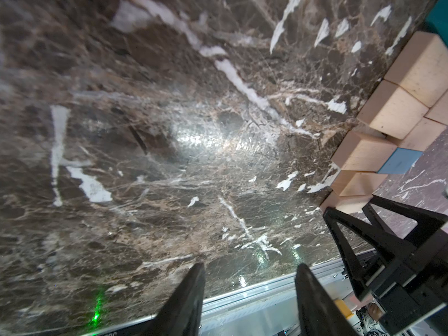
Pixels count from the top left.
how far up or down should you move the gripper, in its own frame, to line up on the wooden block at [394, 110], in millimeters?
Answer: up by 61
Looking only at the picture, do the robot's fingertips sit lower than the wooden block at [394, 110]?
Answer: yes
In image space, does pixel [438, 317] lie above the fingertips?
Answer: no
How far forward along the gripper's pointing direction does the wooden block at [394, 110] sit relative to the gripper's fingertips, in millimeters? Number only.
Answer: 80
